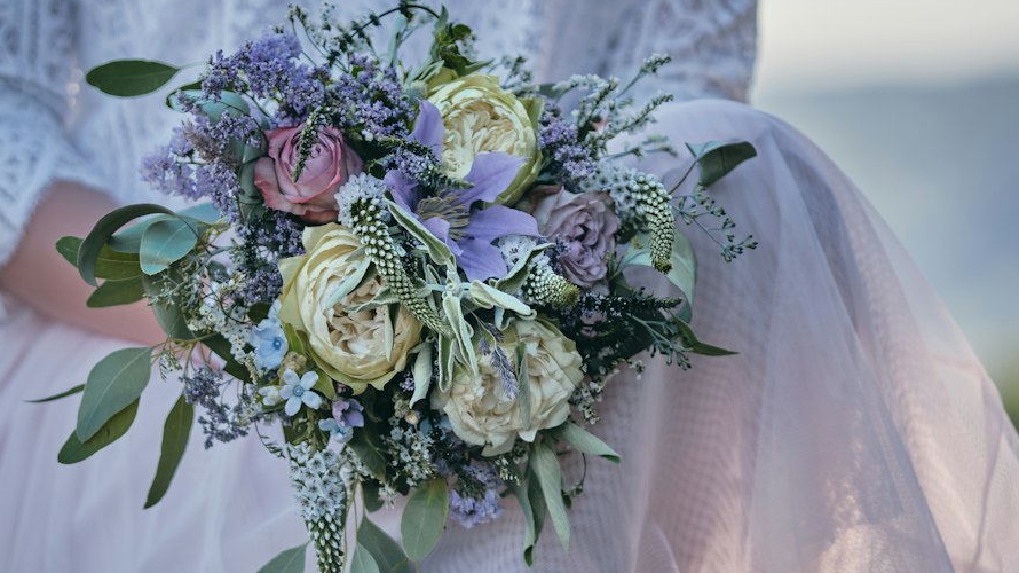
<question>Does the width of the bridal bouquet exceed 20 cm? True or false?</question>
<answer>true</answer>
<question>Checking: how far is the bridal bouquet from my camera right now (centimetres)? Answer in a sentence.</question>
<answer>I'd say 107.0 cm.</answer>
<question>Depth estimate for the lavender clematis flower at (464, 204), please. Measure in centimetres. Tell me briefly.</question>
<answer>110.1 cm, roughly.</answer>
